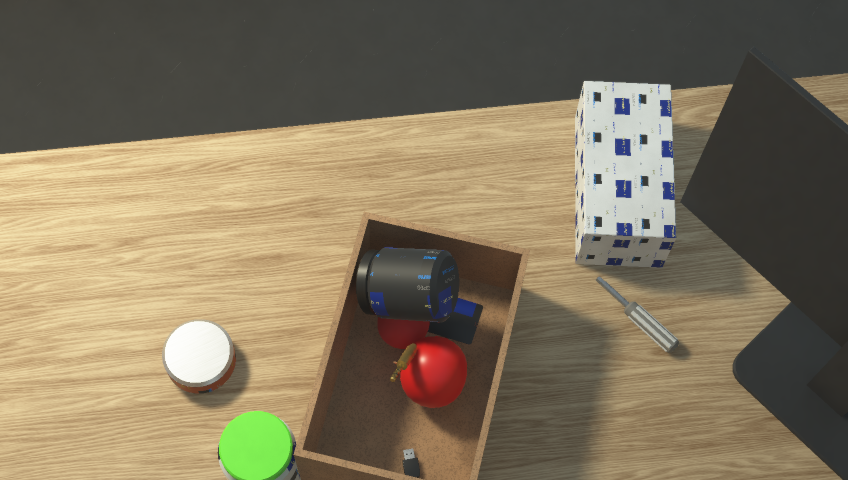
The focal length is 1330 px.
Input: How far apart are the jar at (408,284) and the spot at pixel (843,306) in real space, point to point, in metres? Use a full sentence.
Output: Taking depth into account, the jar at (408,284) and the spot at pixel (843,306) are 0.48 meters apart.
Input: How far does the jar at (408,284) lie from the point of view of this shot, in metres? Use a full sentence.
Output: From the viewpoint of this photo, the jar at (408,284) is 1.49 meters away.
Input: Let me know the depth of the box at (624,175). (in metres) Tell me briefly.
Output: The depth of the box at (624,175) is 1.61 meters.
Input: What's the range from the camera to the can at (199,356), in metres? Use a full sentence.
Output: The camera sees the can at (199,356) at a depth of 1.58 meters.
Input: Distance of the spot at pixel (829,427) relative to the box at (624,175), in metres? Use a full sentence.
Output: The straight-line distance between the box at (624,175) and the spot at pixel (829,427) is 0.39 meters.
